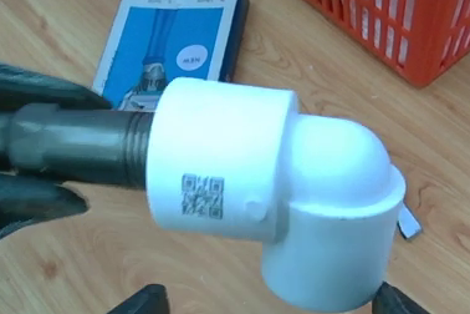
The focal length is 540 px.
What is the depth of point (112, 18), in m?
0.528
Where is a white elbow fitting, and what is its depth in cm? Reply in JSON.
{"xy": [274, 176], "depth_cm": 11.4}
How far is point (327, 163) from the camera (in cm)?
11.6
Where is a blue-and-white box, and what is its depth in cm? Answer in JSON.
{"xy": [174, 36], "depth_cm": 46.8}
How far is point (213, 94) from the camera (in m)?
0.120
